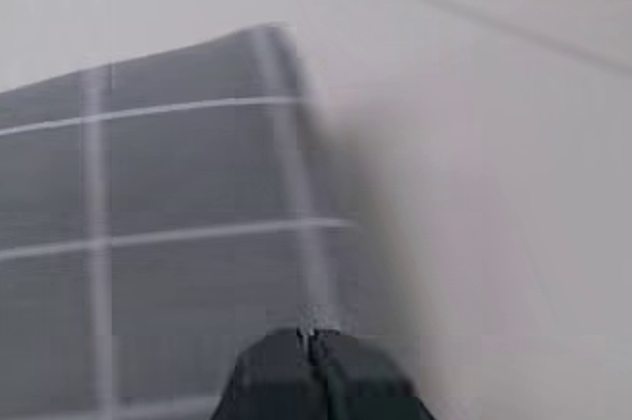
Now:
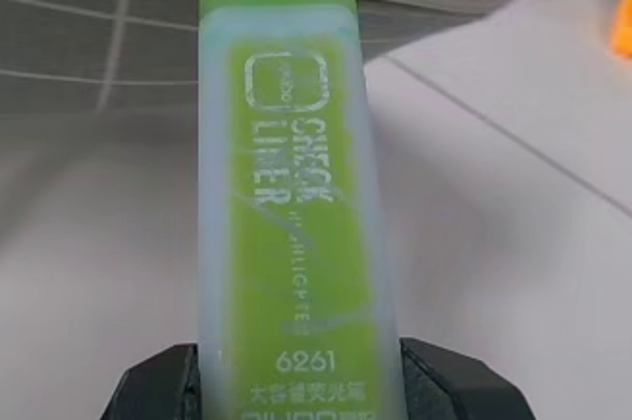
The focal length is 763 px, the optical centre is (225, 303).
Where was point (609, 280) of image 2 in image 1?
out of view
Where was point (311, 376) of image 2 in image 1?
moved
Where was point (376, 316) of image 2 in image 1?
moved
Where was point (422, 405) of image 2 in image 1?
on the gripper
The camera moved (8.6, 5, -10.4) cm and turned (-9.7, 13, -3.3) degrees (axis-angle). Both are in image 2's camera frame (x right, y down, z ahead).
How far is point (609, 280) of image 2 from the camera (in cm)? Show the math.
In image 1: out of view, so can't triangulate
Depth ≈ 24.8 cm
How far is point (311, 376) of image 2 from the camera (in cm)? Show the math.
In image 1: it moved, so can't triangulate
Depth ≈ 8.8 cm
